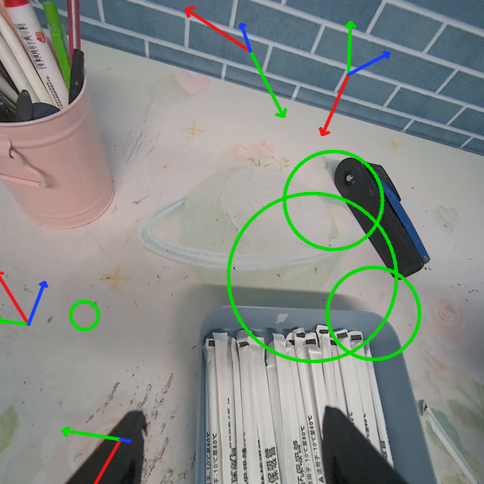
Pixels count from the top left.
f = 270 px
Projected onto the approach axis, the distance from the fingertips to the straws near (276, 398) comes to 3.9 inches.
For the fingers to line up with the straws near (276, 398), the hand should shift 1.5 inches right.
